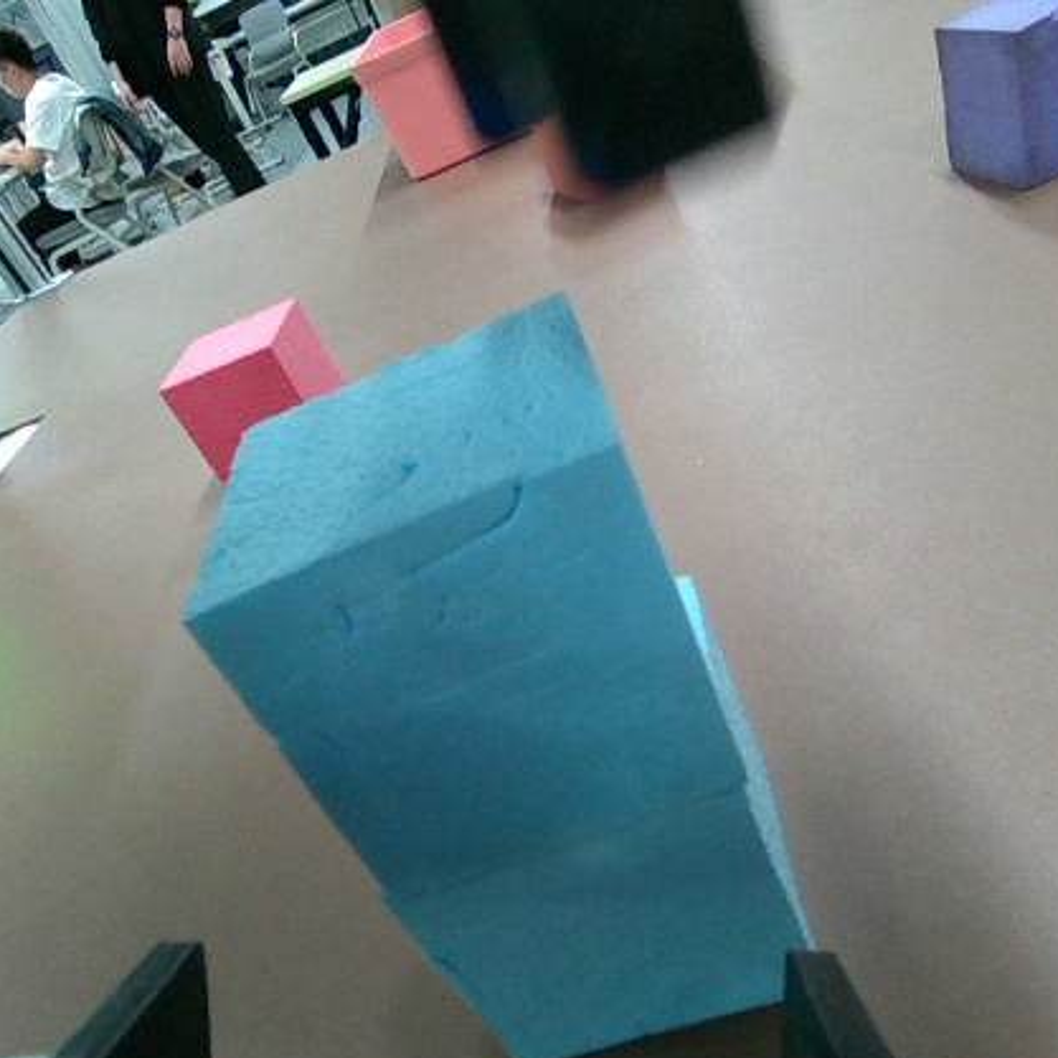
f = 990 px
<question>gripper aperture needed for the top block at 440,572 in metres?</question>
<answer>0.06m.</answer>
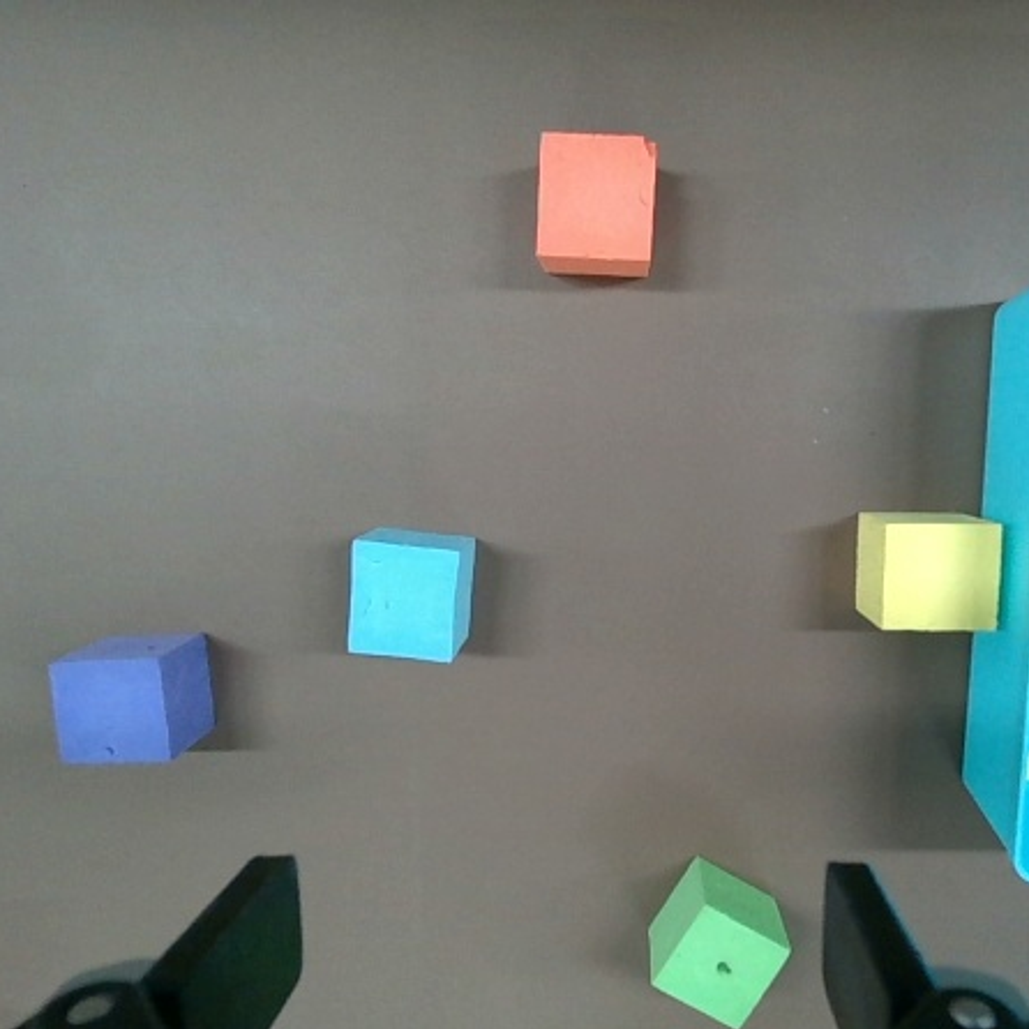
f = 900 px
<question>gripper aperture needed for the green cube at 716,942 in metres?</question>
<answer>0.08m.</answer>
